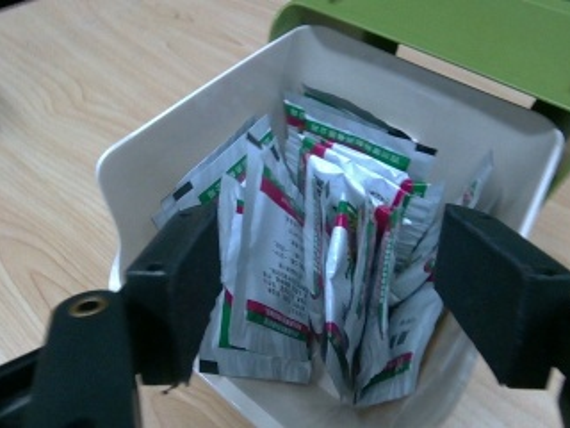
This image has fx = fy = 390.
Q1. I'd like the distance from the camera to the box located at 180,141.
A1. About 6.5 inches

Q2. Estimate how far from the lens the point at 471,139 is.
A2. About 7.1 inches

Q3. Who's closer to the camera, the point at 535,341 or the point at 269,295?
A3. The point at 535,341

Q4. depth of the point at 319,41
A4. About 7.7 inches

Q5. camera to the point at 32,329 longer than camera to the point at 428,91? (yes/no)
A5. Yes

